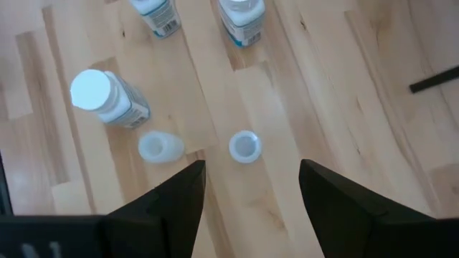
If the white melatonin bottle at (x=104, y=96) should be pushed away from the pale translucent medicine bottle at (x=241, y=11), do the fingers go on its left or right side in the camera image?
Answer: right
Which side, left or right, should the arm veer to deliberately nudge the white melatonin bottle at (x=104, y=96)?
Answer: left
